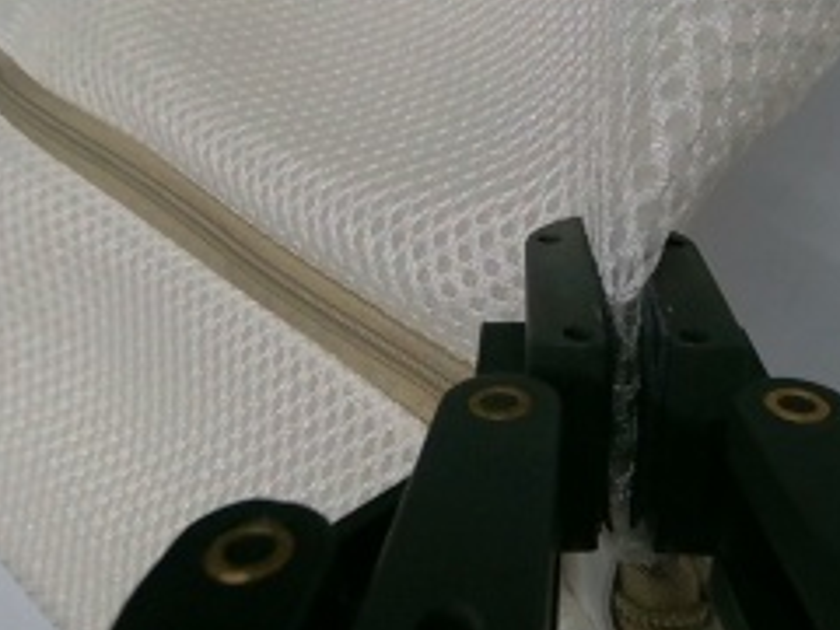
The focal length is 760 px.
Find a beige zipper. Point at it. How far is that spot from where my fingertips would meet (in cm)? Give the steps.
Where the fingertips would meet: at (597, 313), depth ≈ 11.2 cm
Beige zipper: at (386, 351), depth ≈ 13.6 cm
Ahead = object depth - fingertip depth = 13.6 - 11.2 = 2.4 cm
Right of the fingertips ≈ -3.6 cm
Down from the fingertips ≈ 0.9 cm
Straight-line distance = sqrt(ahead^2 + right^2 + down^2) = sqrt(2.4^2 + (-3.6)^2 + 0.9^2) = 4.4 cm
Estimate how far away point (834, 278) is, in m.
0.143
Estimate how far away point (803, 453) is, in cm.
6.4
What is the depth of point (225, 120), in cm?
17.4
